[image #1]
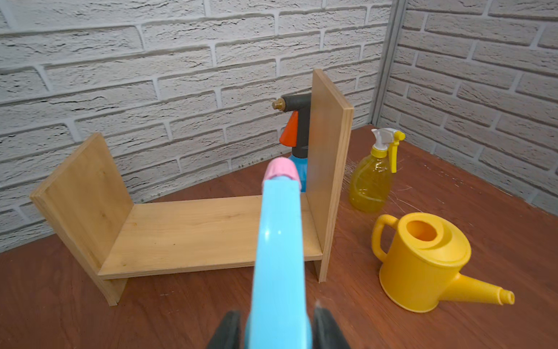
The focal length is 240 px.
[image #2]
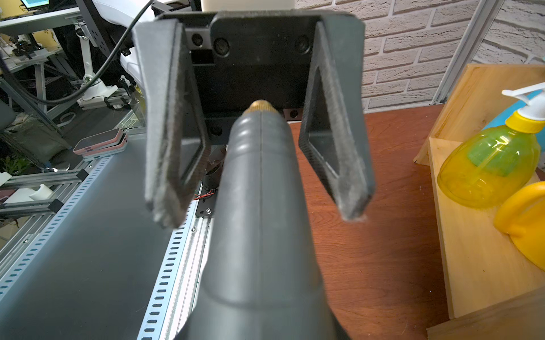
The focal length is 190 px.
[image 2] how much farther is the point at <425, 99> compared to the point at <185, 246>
284 millimeters more distance.
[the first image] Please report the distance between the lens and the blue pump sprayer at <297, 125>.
The camera is 461 millimeters from the blue pump sprayer at <297, 125>.
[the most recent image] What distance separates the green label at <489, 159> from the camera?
Roughly 278 millimeters from the viewpoint.
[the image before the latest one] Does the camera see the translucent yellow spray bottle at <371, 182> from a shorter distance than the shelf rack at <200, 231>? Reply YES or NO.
NO
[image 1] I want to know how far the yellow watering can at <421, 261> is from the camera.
Depth: 329 millimeters.
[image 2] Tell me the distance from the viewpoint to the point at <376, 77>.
Maybe 657 millimeters.
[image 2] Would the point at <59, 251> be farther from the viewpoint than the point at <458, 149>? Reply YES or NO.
YES
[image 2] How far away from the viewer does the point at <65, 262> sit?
Estimated at 442 millimeters.
